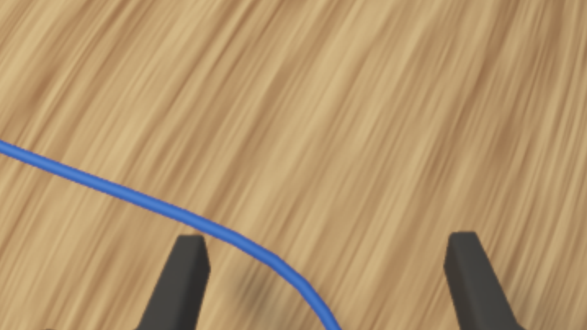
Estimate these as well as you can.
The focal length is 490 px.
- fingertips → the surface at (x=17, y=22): 13.2 cm
